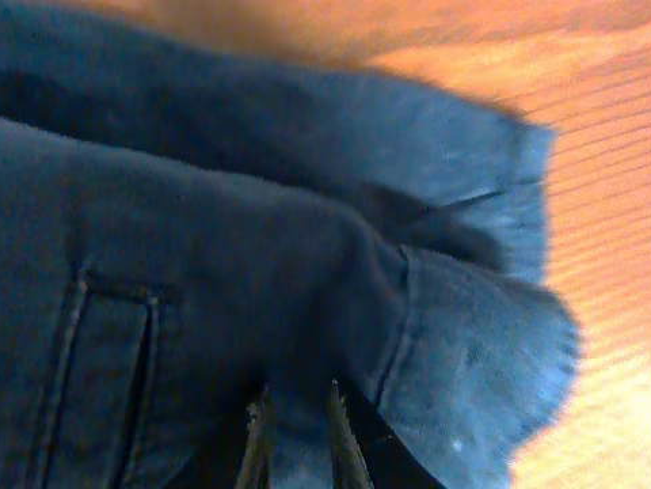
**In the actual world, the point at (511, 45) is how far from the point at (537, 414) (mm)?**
116

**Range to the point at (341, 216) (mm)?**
116

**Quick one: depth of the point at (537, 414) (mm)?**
138

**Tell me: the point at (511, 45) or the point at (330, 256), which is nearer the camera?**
point at (330, 256)

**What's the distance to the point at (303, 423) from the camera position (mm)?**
109

